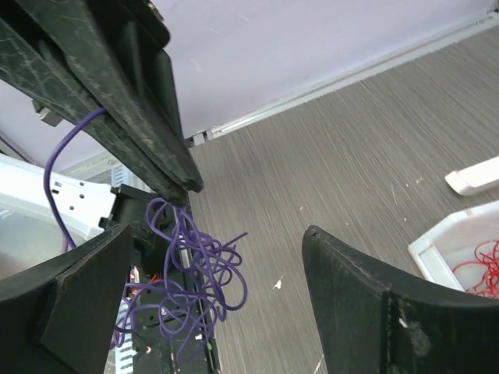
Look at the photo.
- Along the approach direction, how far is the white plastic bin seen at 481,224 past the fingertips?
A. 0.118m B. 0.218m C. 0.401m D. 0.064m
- A.
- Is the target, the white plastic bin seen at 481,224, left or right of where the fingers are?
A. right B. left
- A.
